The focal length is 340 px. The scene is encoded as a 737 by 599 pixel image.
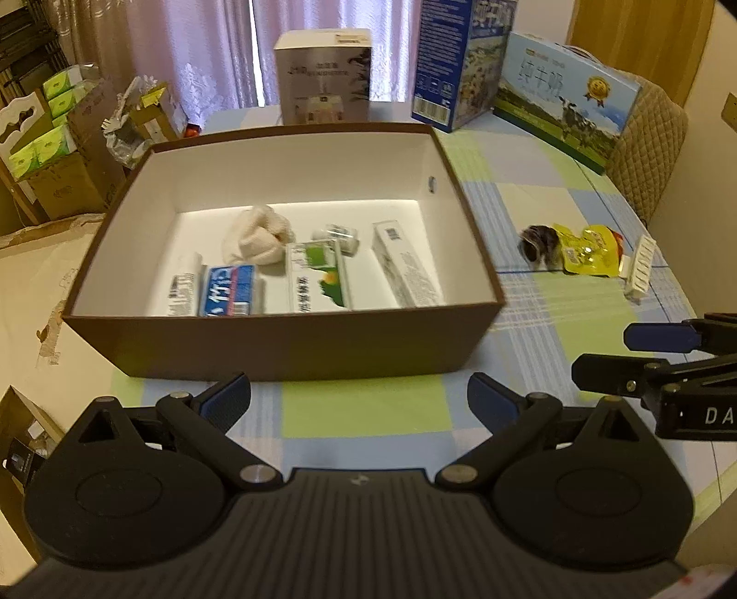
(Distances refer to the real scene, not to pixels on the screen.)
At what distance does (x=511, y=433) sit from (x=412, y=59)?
157.8 cm

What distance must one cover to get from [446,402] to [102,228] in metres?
0.363

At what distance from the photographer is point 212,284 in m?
0.323

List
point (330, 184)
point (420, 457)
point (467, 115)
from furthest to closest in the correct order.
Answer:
point (467, 115), point (330, 184), point (420, 457)

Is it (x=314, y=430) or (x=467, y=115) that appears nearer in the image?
(x=314, y=430)

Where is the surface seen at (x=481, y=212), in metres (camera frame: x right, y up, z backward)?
(0.168, 0.110, -0.444)

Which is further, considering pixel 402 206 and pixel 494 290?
pixel 402 206

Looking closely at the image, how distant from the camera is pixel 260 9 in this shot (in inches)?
39.23

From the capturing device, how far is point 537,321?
345 millimetres

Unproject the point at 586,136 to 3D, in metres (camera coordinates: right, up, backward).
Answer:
(0.436, 0.299, -0.504)

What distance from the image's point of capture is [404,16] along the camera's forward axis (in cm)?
106.3

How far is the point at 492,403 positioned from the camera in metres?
0.111

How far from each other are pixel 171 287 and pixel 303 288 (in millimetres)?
151

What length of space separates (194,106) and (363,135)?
56.47 inches

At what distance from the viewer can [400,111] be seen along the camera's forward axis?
0.612 m

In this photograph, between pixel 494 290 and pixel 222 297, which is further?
pixel 222 297

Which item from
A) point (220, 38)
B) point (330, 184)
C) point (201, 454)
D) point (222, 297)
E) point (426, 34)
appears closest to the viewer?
point (201, 454)

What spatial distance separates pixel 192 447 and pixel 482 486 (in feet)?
0.211

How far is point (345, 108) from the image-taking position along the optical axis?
1.476 feet

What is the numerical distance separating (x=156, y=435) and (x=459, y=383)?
0.274 m

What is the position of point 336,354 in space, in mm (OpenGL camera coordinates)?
(-17, -47, -256)

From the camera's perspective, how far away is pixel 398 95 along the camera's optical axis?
137.7 centimetres

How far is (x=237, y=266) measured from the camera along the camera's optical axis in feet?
1.103
